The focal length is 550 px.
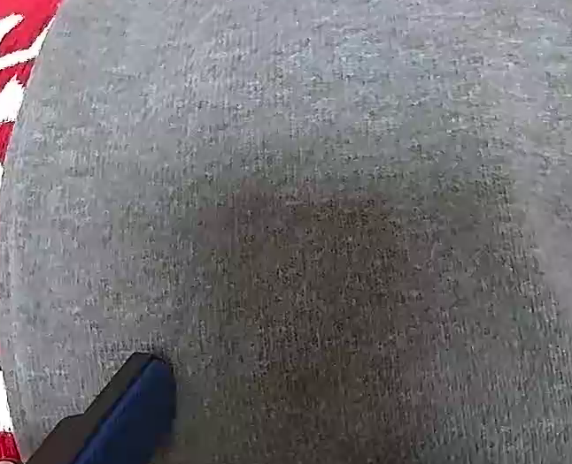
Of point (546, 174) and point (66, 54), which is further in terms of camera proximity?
point (66, 54)

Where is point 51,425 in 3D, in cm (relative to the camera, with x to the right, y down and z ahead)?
(-5.7, 4.5, 11.5)

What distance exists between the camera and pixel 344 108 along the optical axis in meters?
0.123

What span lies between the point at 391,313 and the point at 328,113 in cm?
4.8

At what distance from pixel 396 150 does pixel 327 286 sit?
0.034 m

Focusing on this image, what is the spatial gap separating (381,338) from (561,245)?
0.042 metres

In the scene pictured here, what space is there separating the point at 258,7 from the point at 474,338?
10.3 cm

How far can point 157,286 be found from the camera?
0.389 feet

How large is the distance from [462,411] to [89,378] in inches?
3.18

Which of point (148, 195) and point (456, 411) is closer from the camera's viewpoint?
point (456, 411)

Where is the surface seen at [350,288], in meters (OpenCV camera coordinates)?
(0.013, 0.011, 0.109)

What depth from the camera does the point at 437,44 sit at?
12.6 cm

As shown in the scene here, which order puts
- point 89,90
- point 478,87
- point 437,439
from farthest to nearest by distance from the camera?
1. point 89,90
2. point 478,87
3. point 437,439

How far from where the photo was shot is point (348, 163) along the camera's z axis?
0.388 feet

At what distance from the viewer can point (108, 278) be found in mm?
122

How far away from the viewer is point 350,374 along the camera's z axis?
0.104 metres

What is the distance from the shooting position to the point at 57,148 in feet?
0.444

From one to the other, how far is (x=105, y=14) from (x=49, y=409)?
112 millimetres

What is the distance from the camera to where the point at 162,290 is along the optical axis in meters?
0.118

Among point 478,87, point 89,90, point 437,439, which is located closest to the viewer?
point 437,439

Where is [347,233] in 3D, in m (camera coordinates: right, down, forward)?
(0.013, 0.000, 0.113)

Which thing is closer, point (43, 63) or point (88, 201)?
point (88, 201)

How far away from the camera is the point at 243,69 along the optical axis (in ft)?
0.438
